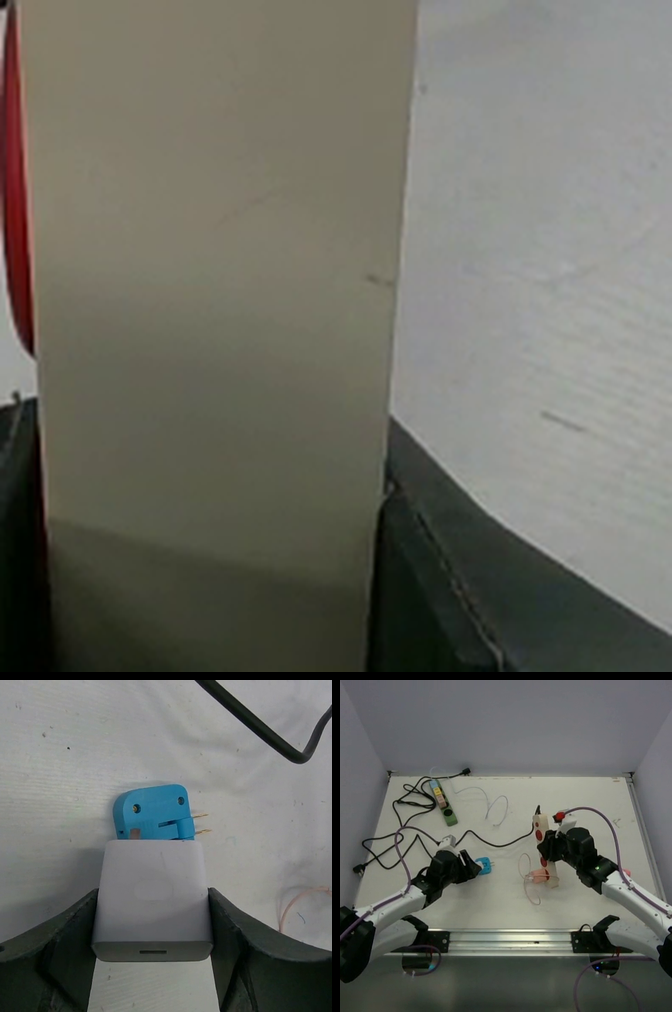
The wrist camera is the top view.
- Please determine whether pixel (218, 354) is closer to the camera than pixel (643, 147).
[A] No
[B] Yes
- B
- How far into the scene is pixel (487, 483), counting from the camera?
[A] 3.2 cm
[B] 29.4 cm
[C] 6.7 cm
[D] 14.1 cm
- B
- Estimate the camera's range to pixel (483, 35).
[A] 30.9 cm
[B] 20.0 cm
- A
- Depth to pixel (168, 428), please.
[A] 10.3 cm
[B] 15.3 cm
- A
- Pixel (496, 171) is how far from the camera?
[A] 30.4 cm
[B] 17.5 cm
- A
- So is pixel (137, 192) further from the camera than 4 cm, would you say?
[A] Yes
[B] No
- A
